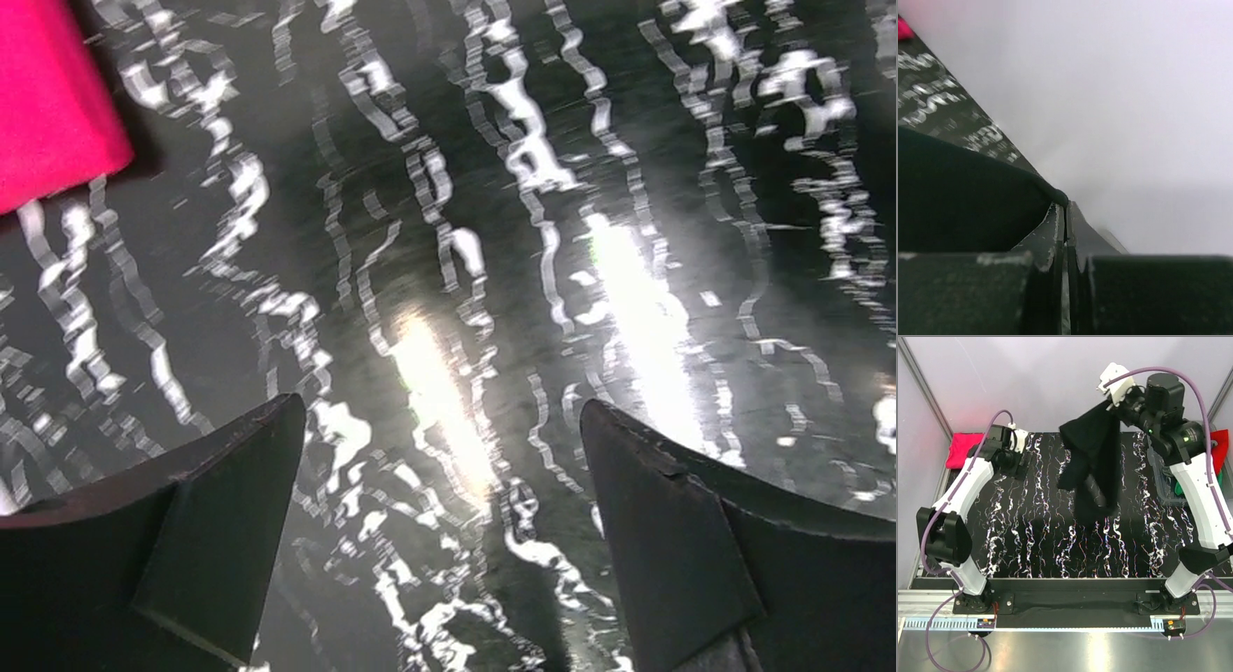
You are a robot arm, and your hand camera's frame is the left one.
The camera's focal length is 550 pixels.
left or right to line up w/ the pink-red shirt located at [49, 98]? Left.
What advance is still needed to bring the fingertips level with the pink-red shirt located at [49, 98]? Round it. 0.18 meters.
